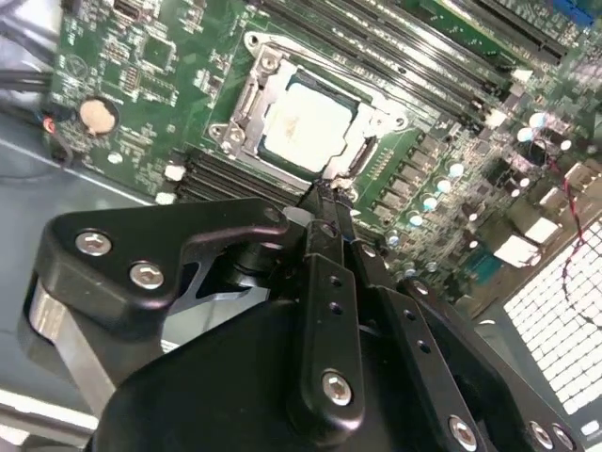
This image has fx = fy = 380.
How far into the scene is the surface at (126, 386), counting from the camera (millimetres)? 55
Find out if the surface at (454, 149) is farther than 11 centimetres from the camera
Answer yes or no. yes
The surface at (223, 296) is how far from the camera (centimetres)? 10.5
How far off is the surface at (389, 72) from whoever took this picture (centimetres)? 20.4
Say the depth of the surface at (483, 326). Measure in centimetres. 24.0
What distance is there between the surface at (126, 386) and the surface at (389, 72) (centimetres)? 19.8
